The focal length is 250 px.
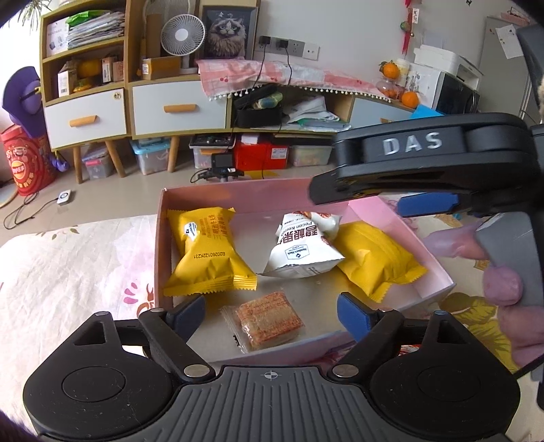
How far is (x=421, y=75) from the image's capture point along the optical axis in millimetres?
1026

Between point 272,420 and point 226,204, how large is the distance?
262 mm

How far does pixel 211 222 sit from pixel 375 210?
199mm

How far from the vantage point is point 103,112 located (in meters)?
0.708

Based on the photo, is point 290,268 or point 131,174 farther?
point 131,174

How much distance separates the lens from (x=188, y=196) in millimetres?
266

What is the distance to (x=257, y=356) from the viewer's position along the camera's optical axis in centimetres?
13.6

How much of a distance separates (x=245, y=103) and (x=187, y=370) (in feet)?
3.193

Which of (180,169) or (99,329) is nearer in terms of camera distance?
(99,329)

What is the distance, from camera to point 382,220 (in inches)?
11.29

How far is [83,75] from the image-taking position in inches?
26.34

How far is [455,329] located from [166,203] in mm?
266

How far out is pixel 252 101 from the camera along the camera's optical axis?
0.864 meters

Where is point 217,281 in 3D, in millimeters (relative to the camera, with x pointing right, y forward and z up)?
(-43, 193, -36)

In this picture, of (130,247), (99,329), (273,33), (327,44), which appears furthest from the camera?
(327,44)

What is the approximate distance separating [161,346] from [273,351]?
0.084 metres

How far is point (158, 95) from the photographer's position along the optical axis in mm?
752

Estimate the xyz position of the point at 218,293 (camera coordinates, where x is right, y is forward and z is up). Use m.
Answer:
(-0.046, 0.213, -0.051)

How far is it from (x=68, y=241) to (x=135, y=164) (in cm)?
91.2

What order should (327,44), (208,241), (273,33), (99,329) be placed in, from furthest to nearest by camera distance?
1. (327,44)
2. (273,33)
3. (208,241)
4. (99,329)

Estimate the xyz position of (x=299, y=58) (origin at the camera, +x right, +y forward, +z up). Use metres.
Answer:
(0.136, 1.033, 0.877)

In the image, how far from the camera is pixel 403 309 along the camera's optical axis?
16.8 centimetres

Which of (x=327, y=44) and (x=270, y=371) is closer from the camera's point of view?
(x=270, y=371)
